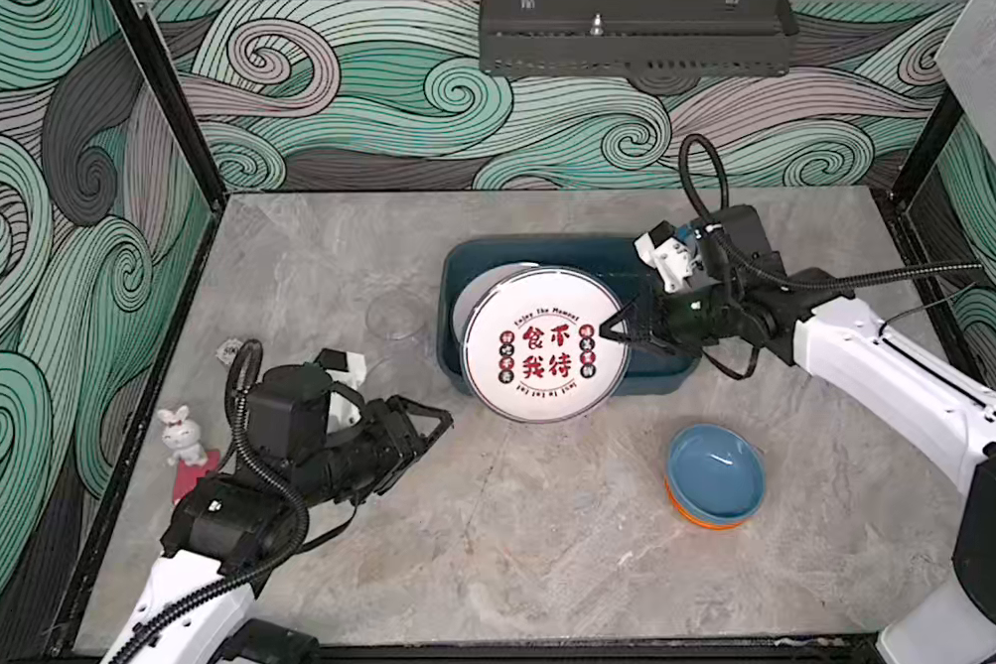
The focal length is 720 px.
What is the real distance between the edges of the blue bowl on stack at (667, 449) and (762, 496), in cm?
12.0
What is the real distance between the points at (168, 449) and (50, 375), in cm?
16.2
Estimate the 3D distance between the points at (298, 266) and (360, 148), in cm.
24.3
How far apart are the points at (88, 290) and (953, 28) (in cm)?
120.4
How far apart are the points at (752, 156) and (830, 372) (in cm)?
72.3
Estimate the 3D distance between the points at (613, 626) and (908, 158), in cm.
90.7
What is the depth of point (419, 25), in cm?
105.3
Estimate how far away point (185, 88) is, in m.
1.13
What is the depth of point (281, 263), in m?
1.15
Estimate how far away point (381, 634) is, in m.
0.79
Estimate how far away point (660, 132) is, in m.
1.21
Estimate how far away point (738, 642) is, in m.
0.82
